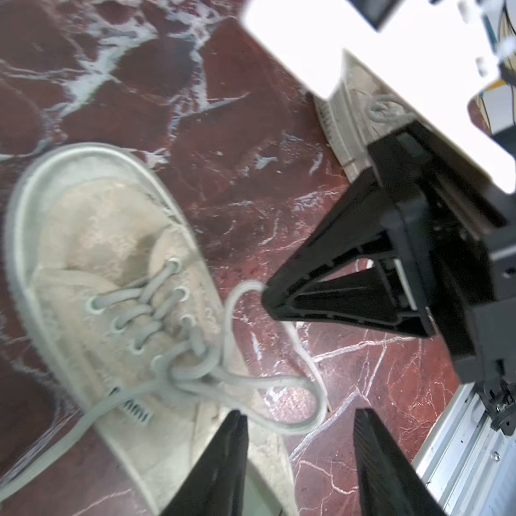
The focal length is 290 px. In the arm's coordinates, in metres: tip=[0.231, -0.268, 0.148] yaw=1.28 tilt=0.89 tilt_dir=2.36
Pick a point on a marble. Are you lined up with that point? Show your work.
Marble: at (15, 78)
Spot straight below the gripper: (236, 395)
Gap right in the image ≈ -0.141 m
Gap up in the image ≈ 0.184 m
Image right, in the arm's axes = (cos(yaw), sin(yaw)) = (cos(1.28), sin(1.28)) = (0.287, 0.958)
Image up, in the arm's axes = (-sin(yaw), cos(yaw)) = (-0.958, 0.287)
Move = gap right × image right + gap up × image up = -0.141 × (0.287, 0.958) + 0.184 × (-0.958, 0.287) = (-0.217, -0.082) m
New position = tip + move = (0.231, -0.268) + (-0.217, -0.082) = (0.014, -0.350) m
Length of the move = √((-0.217)² + (-0.082)²) = 0.232 m
Lined up (within 0.02 m)? 0.232 ≥ 0.02, so no
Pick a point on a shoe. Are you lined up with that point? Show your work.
Shoe: at (118, 305)
Spot straight below the gripper: (236, 395)
Gap right in the image ≈ -0.059 m
Gap up in the image ≈ 0.042 m
Image right, in the arm's axes = (cos(yaw), sin(yaw)) = (cos(1.28), sin(1.28)) = (0.287, 0.958)
Image up, in the arm's axes = (-sin(yaw), cos(yaw)) = (-0.958, 0.287)
Move = gap right × image right + gap up × image up = -0.059 × (0.287, 0.958) + 0.042 × (-0.958, 0.287) = (-0.057, -0.044) m
New position = tip + move = (0.231, -0.268) + (-0.057, -0.044) = (0.174, -0.312) m
Length of the move = √((-0.057)² + (-0.044)²) = 0.072 m
Lined up (within 0.02 m)? 0.072 ≥ 0.02, so no
